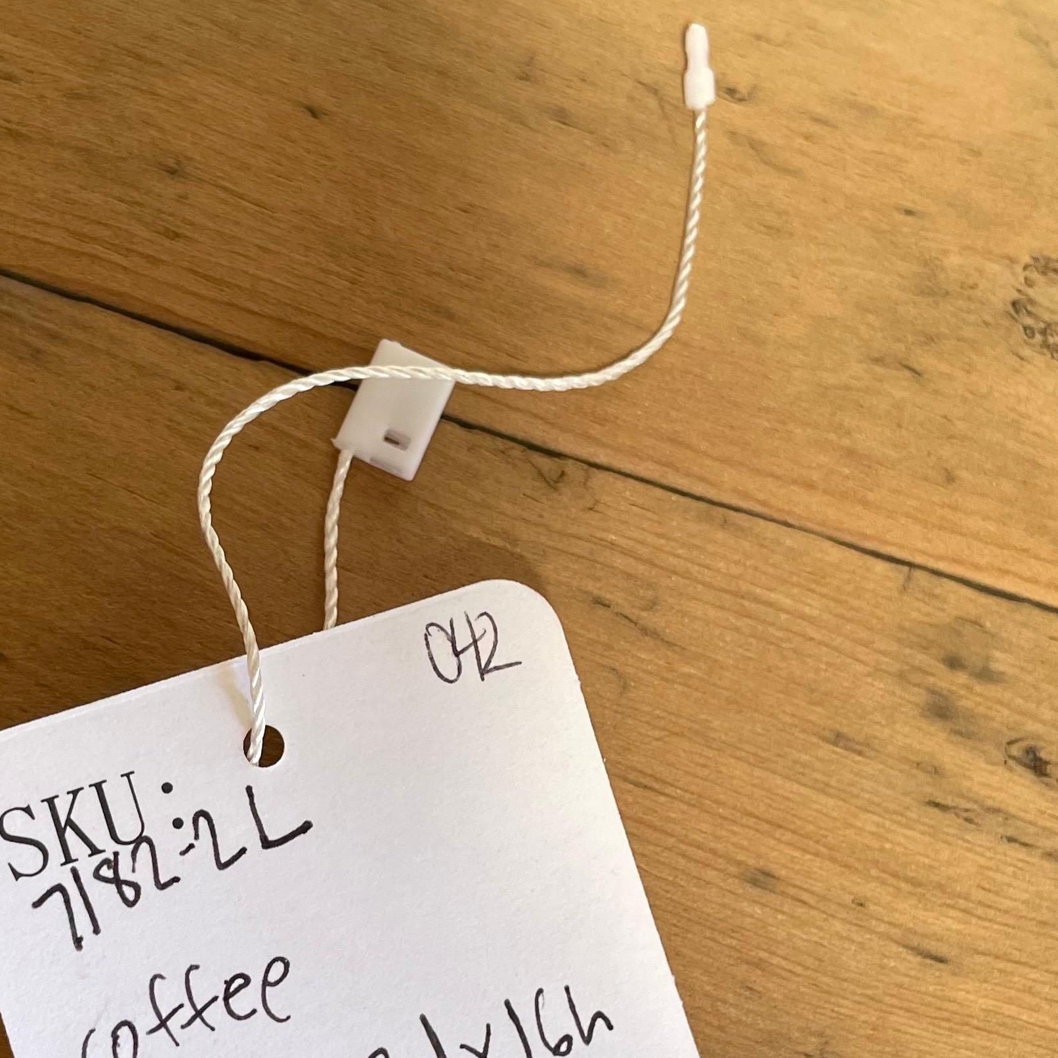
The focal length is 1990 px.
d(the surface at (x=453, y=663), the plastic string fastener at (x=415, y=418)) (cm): 2.2
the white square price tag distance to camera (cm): 15.7
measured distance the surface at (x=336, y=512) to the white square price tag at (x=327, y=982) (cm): 3.9
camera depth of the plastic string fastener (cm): 16.6
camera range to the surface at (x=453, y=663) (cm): 15.9
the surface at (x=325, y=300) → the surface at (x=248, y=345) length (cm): 0.8
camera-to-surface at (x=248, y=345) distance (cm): 16.8
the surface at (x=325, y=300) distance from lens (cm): 16.8
